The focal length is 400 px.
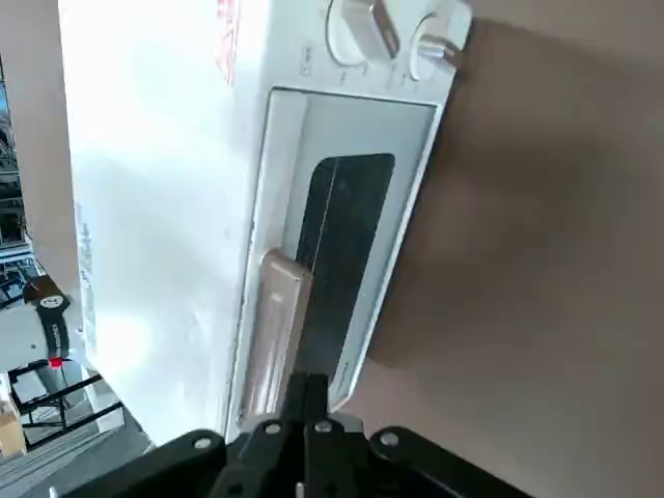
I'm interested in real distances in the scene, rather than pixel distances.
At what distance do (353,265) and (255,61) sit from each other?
0.569ft

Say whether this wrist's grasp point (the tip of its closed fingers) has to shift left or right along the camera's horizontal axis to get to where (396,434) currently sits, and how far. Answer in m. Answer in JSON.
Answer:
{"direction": "right", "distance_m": 0.025}

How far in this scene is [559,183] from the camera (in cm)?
27.8

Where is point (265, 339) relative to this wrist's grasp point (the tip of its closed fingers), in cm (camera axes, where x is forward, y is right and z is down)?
(6.5, -2.9, -0.6)

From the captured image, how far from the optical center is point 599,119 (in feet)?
0.843

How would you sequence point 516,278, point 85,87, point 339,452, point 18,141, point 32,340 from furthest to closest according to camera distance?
1. point 18,141
2. point 32,340
3. point 516,278
4. point 85,87
5. point 339,452

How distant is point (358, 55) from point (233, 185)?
89 mm

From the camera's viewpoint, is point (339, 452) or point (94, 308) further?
point (94, 308)

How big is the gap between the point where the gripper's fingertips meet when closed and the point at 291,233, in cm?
9.2

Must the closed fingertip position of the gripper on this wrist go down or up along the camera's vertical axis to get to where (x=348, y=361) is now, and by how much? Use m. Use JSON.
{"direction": "down", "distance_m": 0.050}

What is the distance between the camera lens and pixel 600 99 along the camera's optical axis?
254 millimetres

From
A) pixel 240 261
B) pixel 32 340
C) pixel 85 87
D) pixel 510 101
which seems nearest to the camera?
pixel 240 261

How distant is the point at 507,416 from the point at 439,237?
0.537 feet

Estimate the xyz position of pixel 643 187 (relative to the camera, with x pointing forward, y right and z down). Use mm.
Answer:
(249, 194, -40)

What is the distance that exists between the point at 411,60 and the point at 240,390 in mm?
221

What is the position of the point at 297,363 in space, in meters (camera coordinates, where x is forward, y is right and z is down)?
(0.311, -0.028, 0.087)

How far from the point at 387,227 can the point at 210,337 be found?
15.8cm

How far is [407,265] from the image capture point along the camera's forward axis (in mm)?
372

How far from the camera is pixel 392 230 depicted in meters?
0.327

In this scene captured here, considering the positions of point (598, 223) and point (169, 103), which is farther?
point (598, 223)

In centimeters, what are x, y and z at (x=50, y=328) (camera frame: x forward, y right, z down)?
(77.1, -54.8, 15.0)

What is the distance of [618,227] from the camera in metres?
0.262

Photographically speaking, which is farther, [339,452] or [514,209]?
[514,209]

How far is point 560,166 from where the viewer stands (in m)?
0.276

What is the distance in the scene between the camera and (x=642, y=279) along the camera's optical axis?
0.852ft

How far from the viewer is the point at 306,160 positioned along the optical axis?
0.683ft

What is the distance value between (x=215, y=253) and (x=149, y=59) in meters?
0.109
